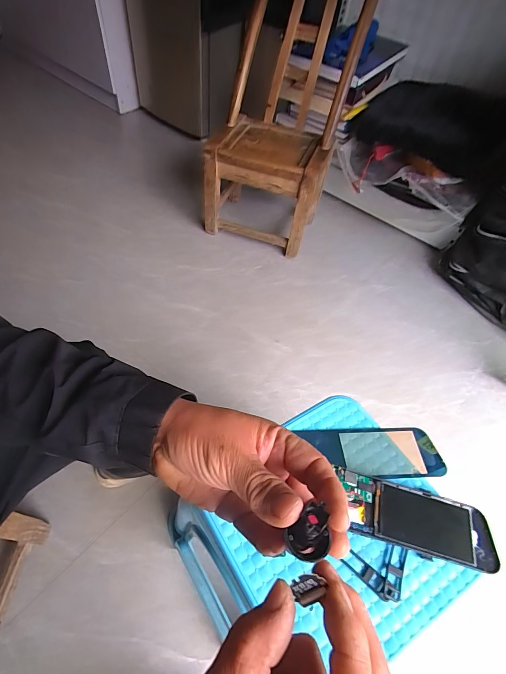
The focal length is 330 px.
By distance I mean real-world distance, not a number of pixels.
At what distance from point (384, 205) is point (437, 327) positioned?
0.54m

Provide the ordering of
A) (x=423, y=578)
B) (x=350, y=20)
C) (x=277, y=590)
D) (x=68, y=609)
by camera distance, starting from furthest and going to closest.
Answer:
(x=350, y=20) > (x=68, y=609) > (x=423, y=578) > (x=277, y=590)

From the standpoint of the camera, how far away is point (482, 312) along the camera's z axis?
1.24 m

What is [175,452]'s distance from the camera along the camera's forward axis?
8.99 inches

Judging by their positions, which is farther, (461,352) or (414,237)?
(414,237)

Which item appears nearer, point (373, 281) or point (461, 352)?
point (461, 352)

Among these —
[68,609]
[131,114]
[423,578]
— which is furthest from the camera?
[131,114]

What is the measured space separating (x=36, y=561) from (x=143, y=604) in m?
0.26

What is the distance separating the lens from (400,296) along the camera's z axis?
50.67 inches

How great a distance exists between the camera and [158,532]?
0.73m

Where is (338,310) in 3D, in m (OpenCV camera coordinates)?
(0.293, -0.083, 1.238)

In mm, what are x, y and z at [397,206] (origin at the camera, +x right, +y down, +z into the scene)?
(531, -479, 1390)

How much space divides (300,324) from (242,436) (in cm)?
96.5

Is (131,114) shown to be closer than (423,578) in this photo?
No

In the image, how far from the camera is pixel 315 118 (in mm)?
1429

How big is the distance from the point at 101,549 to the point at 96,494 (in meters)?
0.13

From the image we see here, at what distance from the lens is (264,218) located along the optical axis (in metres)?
1.57

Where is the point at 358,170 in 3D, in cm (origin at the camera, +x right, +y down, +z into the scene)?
(38.2, -61.1, 138.1)

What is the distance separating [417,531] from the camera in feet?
1.26

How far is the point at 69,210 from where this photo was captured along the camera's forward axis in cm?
144.7

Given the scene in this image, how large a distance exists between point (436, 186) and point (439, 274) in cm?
29.6

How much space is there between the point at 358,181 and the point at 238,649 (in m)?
1.47

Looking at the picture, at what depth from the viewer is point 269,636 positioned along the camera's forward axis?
0.477 ft
